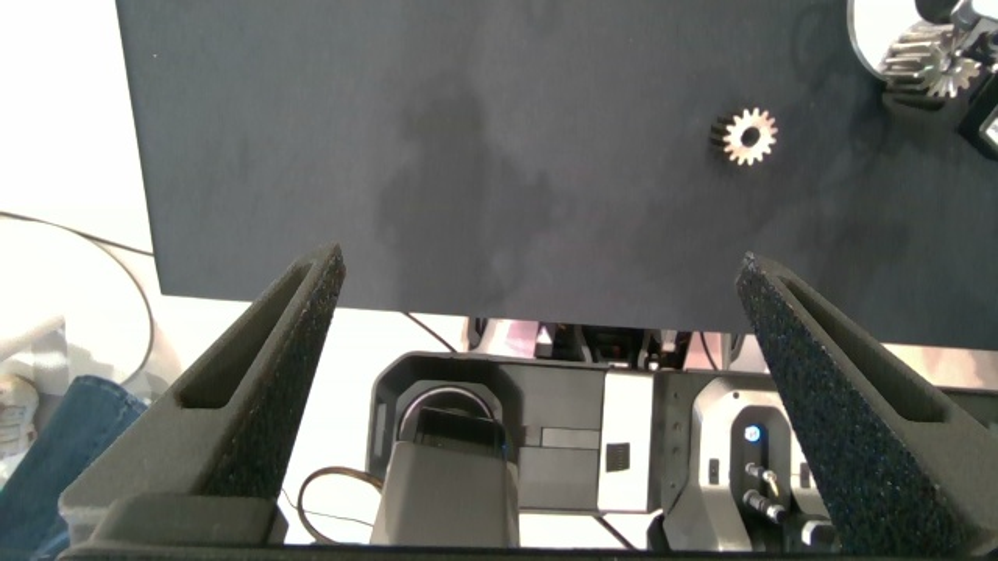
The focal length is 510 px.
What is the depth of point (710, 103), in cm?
39.3
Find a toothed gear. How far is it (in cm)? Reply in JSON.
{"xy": [923, 69], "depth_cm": 36.6}
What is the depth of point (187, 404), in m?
0.079
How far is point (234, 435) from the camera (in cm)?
7.2
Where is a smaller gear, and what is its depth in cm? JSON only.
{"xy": [743, 133], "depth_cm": 37.9}
